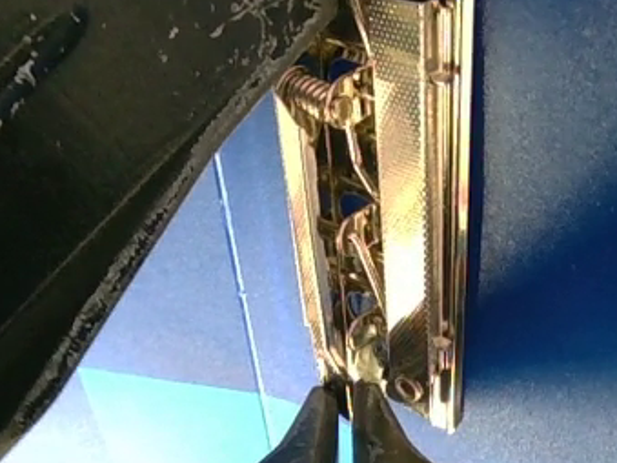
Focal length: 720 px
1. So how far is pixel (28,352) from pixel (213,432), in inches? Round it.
It comes to 5 in.
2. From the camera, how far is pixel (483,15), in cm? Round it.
I'd estimate 10 cm.
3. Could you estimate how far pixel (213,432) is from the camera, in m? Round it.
Approximately 0.21 m.
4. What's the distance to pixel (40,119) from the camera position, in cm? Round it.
That's 9 cm.
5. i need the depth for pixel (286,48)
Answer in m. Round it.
Looks like 0.10 m.
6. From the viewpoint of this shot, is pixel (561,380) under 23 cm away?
Yes
